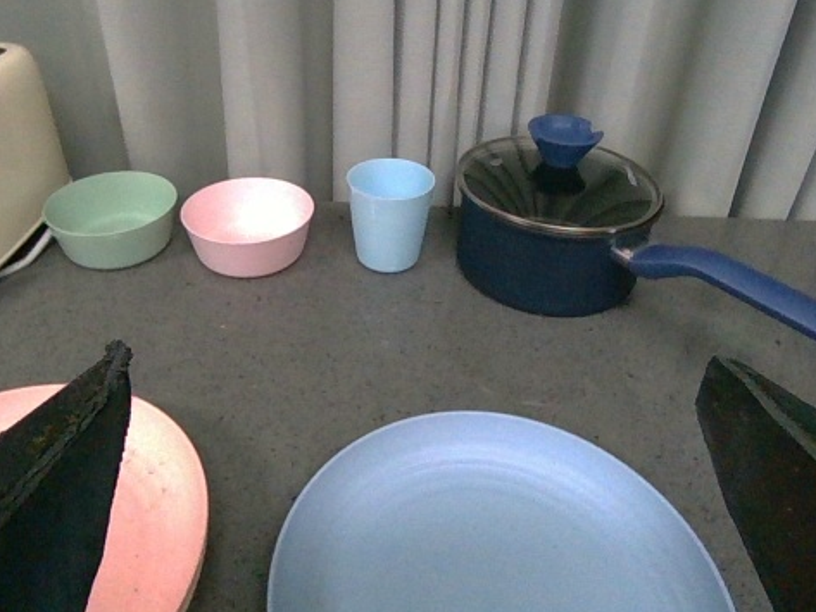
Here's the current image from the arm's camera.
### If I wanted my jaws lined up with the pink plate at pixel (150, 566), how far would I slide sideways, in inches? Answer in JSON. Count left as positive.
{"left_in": 4.4}

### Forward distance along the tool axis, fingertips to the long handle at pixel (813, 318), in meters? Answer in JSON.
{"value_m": 0.250}

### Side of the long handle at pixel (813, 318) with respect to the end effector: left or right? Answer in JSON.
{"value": "right"}

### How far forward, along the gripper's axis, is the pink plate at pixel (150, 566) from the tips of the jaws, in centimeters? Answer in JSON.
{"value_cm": 13.7}

